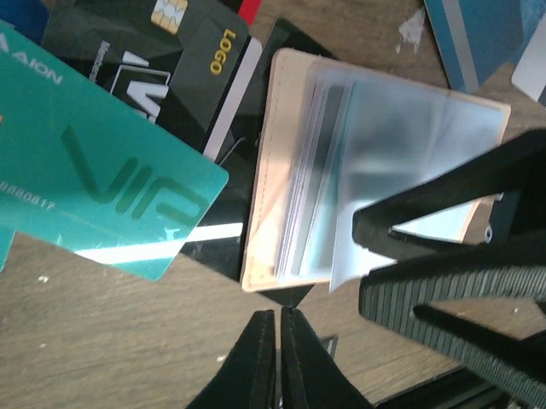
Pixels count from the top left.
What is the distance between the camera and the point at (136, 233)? That's 4.9 inches.
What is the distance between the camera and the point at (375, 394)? That's 10.1 inches.
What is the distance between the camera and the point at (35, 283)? That's 4.7 inches.
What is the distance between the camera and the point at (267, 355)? That's 2.7 inches.
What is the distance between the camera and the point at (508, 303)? That's 12.0 inches.
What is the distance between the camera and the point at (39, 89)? That's 3.8 inches.
